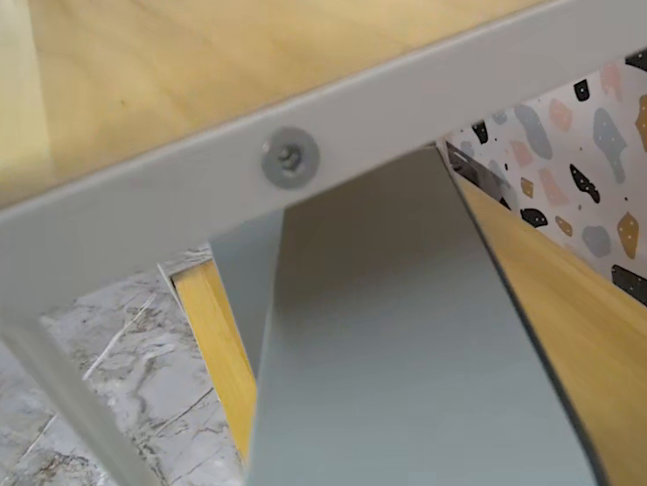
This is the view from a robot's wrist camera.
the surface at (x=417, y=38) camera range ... 8.7 centimetres.
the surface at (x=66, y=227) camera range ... 7.6 centimetres.
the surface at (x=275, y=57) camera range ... 9.5 centimetres.
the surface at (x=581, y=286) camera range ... 28.4 centimetres.
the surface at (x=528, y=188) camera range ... 60.9 centimetres.
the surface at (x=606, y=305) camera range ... 26.9 centimetres.
